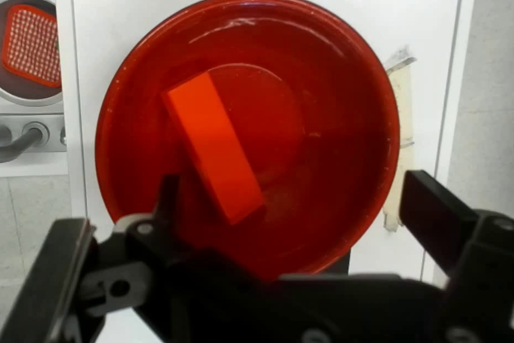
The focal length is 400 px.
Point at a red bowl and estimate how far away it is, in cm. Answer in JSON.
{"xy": [293, 65], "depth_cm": 22.9}
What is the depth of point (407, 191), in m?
0.158
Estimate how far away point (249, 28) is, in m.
0.209
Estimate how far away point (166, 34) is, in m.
0.191
